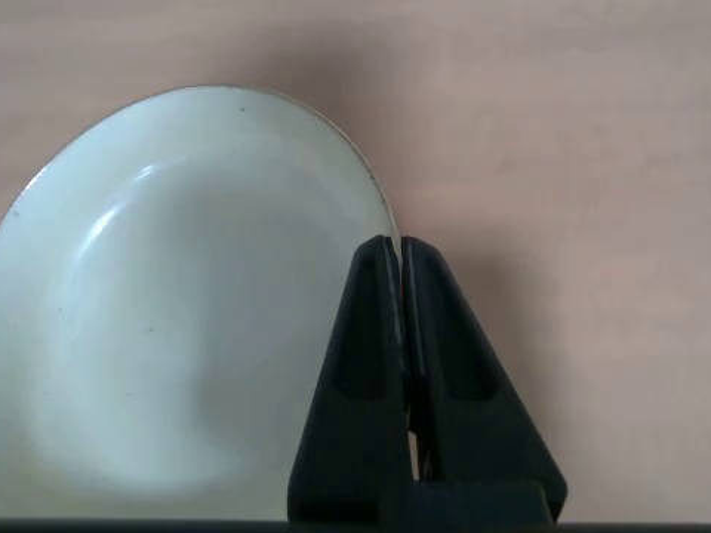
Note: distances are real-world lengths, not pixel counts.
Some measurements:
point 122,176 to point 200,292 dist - 2.0 in
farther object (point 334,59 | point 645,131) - point 334,59
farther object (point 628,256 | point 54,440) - point 54,440
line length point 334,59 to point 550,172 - 3.2 in
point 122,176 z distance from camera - 6.9 in
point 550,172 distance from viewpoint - 5.2 in
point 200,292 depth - 6.7 in
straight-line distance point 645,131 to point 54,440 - 8.1 in
